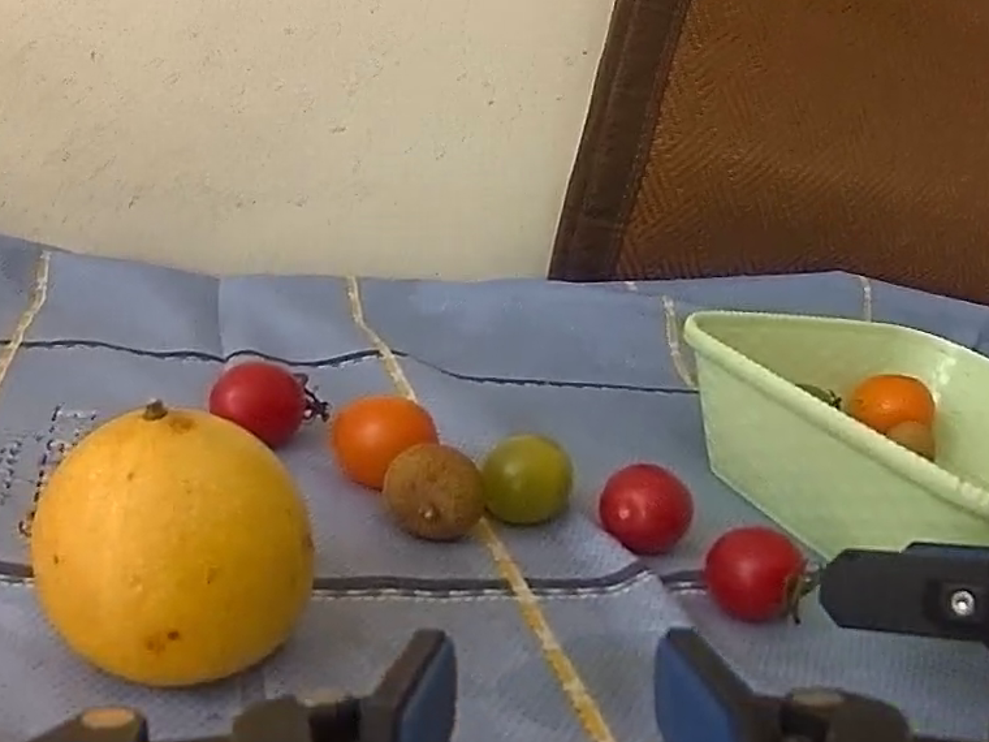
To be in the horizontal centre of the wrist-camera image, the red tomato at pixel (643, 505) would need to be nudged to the left.
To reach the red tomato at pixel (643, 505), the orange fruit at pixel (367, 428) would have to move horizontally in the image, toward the right.
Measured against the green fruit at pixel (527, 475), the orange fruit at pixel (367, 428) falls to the left in the image.
